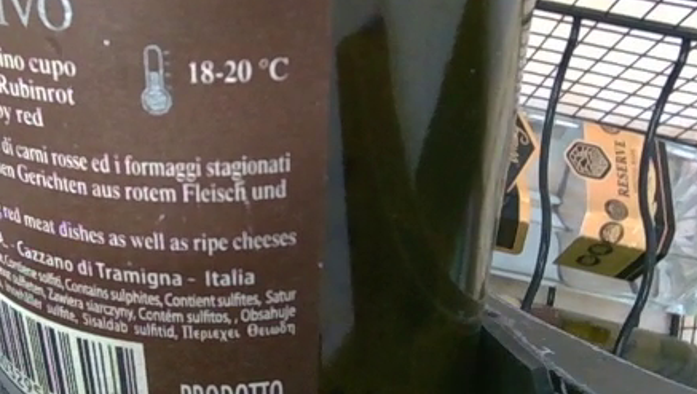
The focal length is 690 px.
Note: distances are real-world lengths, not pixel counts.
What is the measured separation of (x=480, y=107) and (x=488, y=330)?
42 millimetres

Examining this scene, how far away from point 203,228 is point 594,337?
0.940 feet

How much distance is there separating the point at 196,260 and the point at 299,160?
1.3cm

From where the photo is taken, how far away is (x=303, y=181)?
61 mm

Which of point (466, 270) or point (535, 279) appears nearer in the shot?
point (466, 270)

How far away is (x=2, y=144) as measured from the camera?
0.196 ft

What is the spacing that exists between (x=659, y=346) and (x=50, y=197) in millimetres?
301

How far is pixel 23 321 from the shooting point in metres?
0.070

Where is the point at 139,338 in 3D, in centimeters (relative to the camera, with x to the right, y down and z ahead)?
(-2.0, 1.4, 6.5)

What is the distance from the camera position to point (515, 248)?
0.315 meters

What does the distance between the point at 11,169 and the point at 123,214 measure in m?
0.012

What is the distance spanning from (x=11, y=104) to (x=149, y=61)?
0.57 inches

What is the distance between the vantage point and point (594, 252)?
311 mm

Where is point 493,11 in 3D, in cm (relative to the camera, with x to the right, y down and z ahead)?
(1.4, -1.8, 6.9)

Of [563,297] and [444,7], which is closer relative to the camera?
[444,7]

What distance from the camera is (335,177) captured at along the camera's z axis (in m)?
0.063

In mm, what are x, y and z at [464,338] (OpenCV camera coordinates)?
(15, 18, 93)

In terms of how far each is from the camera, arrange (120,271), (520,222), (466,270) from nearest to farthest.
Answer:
1. (120,271)
2. (466,270)
3. (520,222)

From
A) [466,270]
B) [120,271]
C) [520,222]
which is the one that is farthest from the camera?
[520,222]

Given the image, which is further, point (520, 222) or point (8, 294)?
point (520, 222)

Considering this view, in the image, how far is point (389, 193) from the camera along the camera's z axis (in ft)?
0.224

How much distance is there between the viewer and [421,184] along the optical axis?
0.071m

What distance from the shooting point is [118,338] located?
6.5 cm
